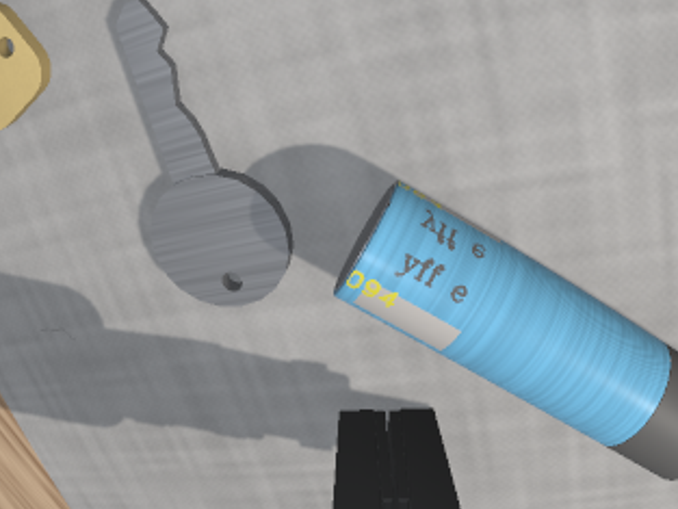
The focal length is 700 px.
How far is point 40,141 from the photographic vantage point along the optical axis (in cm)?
12.5

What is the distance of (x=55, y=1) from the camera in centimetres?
11.2

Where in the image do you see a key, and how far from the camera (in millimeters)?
[202, 196], 121 millimeters

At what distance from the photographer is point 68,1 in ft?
0.366

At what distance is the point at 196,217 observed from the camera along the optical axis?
12.3 centimetres

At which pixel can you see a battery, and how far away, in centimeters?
(531, 334), 10.2 centimeters

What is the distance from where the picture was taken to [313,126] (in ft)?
0.377

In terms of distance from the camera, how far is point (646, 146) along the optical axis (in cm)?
10.5

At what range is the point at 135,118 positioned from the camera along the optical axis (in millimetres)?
120

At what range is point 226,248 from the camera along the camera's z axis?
125mm
